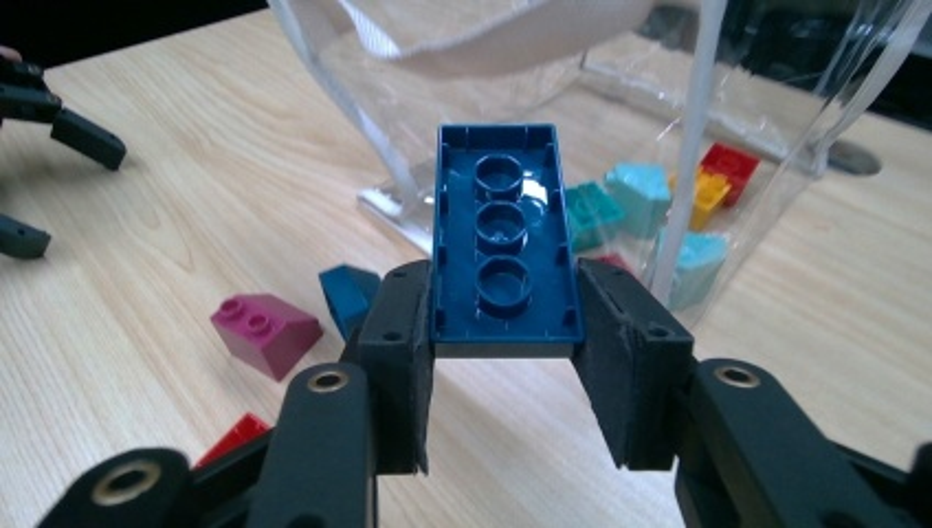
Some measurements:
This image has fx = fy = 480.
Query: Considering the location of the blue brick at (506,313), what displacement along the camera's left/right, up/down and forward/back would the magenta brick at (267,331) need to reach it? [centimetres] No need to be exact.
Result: 9 cm right, 2 cm up, 11 cm back
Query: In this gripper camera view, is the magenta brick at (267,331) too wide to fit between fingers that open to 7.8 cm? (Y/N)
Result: N
